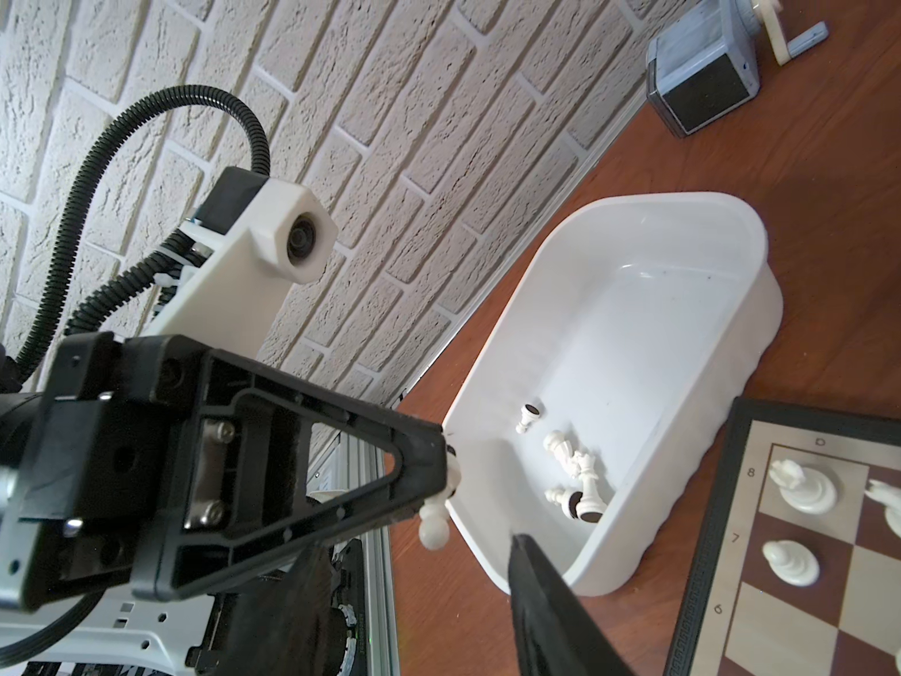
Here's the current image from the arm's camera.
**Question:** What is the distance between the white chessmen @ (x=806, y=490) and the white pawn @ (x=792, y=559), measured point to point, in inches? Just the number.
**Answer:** 1.1

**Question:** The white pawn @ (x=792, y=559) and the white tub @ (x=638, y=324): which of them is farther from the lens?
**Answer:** white tub

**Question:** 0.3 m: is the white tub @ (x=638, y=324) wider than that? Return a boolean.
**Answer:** false

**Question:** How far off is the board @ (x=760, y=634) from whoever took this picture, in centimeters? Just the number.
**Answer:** 16.7

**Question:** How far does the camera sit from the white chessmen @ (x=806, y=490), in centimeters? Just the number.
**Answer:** 16.6

